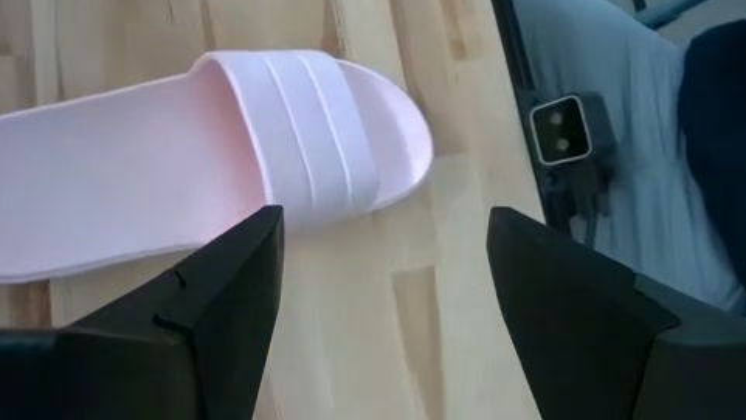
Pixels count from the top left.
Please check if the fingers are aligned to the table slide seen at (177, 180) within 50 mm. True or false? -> False.
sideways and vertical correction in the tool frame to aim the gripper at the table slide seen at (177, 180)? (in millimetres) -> 98 mm left; 48 mm down.
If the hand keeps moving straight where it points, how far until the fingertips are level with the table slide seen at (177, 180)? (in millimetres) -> 135 mm forward.
